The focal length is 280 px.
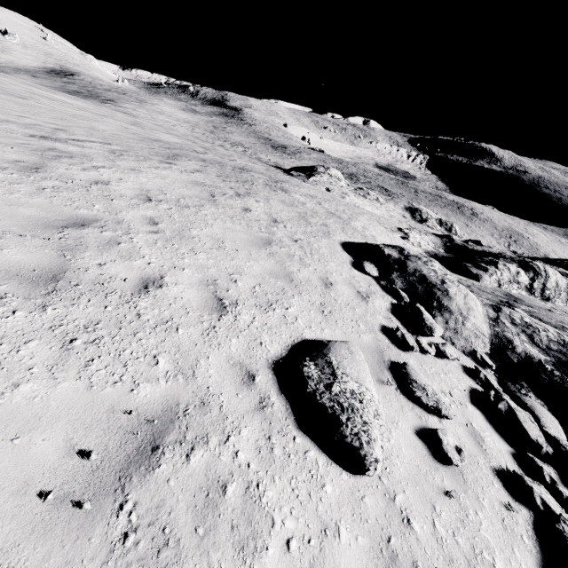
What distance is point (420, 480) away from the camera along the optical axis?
3.62 m

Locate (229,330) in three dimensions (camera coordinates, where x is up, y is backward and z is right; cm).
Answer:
(-70, -424, -81)

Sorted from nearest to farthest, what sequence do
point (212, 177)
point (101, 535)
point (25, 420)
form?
point (101, 535), point (25, 420), point (212, 177)

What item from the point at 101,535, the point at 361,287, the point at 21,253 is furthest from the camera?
the point at 361,287

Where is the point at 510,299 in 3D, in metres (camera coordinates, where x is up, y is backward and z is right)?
(-0.74, -13.56, 10.83)

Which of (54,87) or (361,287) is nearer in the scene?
(361,287)

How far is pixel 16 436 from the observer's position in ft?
7.36

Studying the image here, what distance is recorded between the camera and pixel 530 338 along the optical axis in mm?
8773

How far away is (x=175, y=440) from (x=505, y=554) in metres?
4.09

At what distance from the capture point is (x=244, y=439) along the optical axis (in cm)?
302

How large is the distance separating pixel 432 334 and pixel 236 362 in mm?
5354

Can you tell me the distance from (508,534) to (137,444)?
4.65 m

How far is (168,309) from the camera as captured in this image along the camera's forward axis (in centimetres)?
404

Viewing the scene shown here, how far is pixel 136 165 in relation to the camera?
9070 mm

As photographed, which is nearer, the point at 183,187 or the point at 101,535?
the point at 101,535

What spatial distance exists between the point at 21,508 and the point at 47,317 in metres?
1.88

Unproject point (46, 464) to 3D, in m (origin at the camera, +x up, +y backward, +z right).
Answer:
(-1.39, -2.19, -1.83)

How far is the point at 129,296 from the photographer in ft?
12.9

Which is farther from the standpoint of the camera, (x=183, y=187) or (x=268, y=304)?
(x=183, y=187)

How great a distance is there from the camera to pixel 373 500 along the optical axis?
3107mm

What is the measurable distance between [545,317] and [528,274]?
863 cm

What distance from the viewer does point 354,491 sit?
122 inches

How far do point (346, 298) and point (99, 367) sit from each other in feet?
17.2
